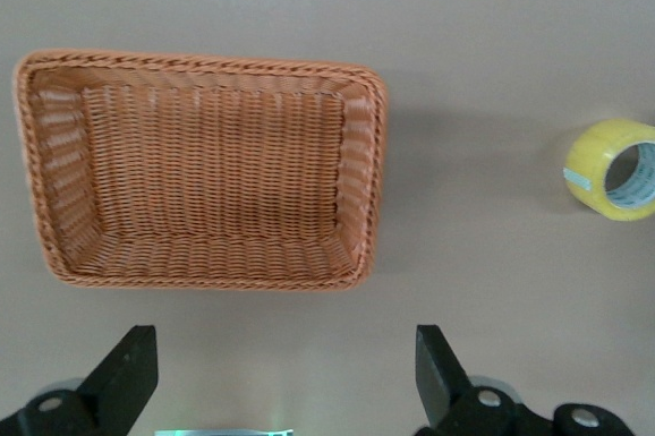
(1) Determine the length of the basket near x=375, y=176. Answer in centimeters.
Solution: 33.6 cm
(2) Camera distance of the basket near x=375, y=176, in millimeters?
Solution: 431 mm
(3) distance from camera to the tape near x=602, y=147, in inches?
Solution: 18.6 in
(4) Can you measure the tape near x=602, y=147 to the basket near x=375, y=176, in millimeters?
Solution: 258 mm
